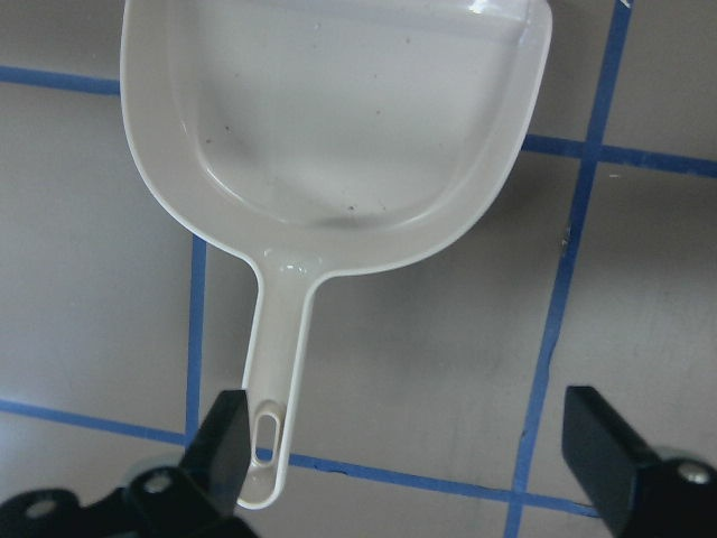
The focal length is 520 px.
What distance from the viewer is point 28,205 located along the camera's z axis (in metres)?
0.353

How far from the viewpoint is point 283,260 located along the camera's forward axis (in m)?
0.281

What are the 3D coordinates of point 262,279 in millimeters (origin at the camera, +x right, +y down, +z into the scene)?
(-55, 6, 274)

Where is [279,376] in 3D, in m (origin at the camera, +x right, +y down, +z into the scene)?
(-0.047, 0.058, 0.279)

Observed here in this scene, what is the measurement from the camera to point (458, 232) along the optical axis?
272mm

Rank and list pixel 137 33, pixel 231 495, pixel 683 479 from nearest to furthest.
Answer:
pixel 683 479
pixel 231 495
pixel 137 33

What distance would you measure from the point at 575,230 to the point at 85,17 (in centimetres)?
32.9

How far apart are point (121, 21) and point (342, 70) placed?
140 mm

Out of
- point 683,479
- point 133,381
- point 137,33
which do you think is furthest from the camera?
point 133,381

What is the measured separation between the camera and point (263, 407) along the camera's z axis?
0.913ft

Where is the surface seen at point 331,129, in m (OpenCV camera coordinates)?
(-0.022, -0.084, 0.320)

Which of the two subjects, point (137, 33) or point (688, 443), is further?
point (688, 443)

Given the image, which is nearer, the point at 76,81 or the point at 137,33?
the point at 137,33

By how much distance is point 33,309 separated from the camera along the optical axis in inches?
14.60

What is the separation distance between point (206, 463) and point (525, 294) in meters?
0.266

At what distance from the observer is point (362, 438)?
368mm

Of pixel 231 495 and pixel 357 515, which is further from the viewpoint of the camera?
pixel 357 515

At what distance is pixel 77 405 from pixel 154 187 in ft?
0.670

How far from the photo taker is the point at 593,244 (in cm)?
32.4

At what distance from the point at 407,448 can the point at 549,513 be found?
11.1 centimetres

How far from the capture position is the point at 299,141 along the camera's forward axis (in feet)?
1.061

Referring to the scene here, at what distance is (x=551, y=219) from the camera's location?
0.323 metres

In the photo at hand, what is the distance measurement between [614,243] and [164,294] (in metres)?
0.295
